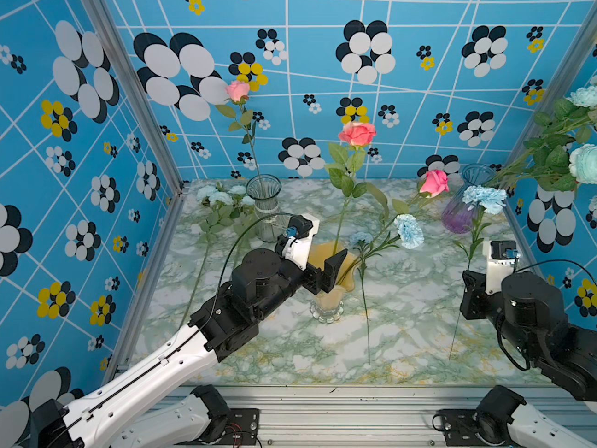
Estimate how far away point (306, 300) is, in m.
0.946
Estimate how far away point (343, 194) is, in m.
0.771
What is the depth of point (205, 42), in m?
0.892
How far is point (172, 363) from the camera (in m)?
0.461
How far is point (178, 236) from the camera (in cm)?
109.2
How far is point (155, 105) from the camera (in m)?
1.023
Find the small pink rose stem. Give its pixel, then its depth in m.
(434, 184), 0.630 m
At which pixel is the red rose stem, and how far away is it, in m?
(354, 136), 0.737 m
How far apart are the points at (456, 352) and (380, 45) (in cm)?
81.5
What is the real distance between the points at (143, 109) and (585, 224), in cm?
126.2
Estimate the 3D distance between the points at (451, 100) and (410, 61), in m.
0.185
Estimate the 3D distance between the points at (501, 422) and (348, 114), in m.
0.855
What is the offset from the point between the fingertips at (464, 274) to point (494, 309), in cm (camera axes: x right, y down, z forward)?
-0.5, 3.6, -12.7
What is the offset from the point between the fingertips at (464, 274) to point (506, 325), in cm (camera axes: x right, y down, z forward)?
-0.2, 5.2, -15.5
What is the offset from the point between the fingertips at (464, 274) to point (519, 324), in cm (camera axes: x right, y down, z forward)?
-0.7, 3.6, -20.0
